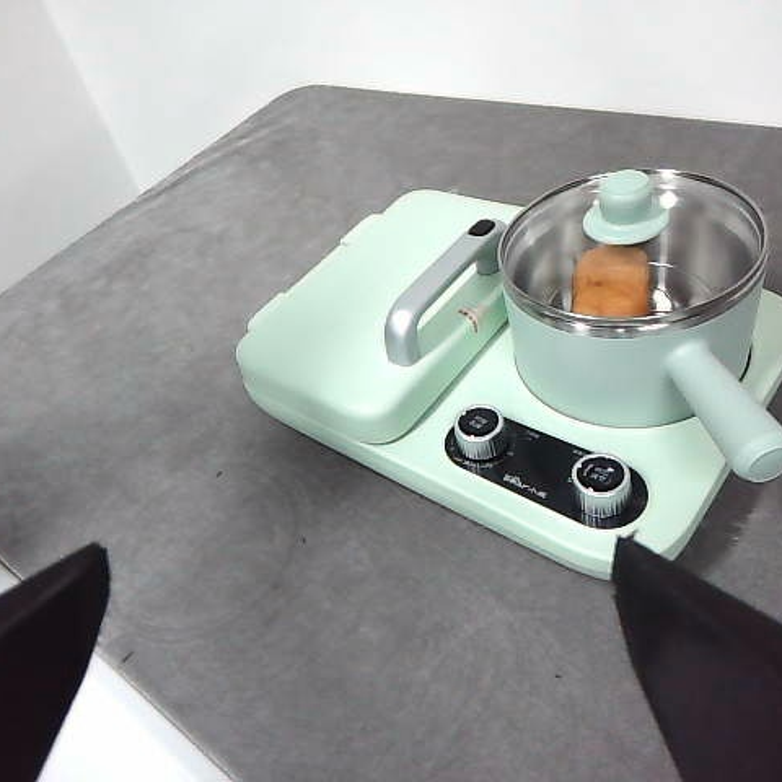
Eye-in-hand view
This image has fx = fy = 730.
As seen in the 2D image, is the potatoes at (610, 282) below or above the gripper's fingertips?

above

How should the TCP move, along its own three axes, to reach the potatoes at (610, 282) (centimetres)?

right by 15.2cm, then down by 3.0cm, then forward by 33.6cm

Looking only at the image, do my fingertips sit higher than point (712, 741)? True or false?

true

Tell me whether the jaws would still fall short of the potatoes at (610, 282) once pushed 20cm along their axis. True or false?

true

